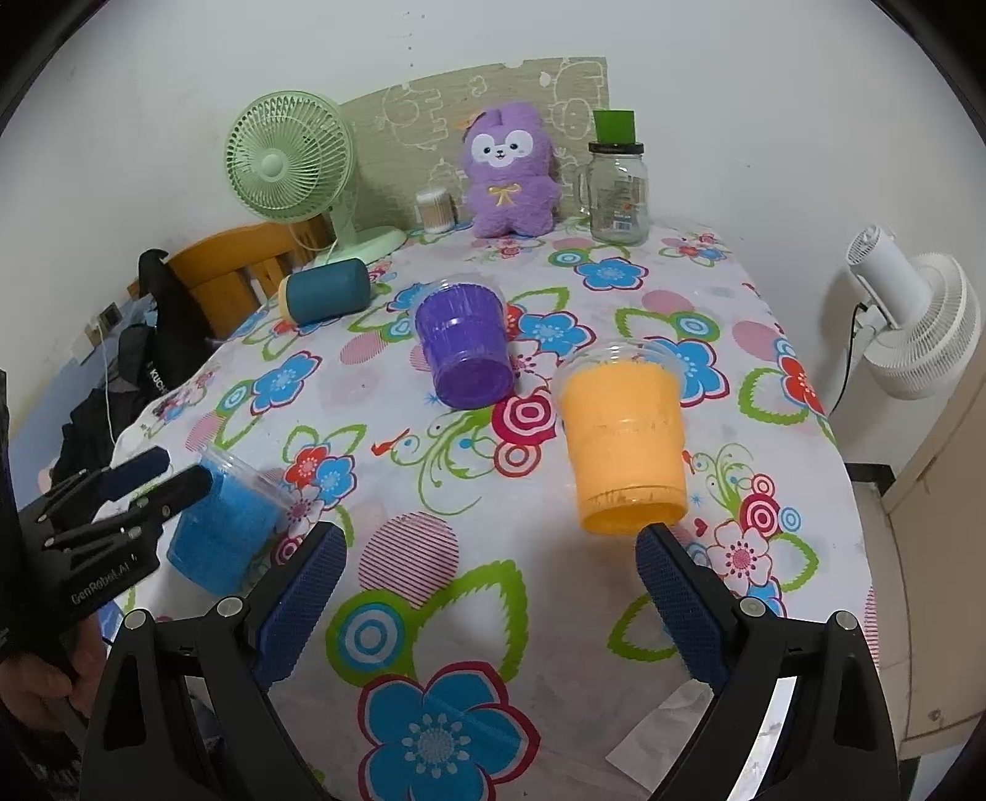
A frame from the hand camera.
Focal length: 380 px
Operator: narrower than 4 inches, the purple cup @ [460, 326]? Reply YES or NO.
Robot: YES
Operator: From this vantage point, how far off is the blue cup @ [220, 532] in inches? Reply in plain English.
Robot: Roughly 6.9 inches.
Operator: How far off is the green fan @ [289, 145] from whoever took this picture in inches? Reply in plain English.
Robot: Around 13.9 inches.
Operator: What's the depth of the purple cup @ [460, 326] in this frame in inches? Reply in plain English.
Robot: 9.7 inches.
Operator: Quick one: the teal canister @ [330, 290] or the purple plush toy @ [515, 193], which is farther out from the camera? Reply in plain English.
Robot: The purple plush toy, by depth.
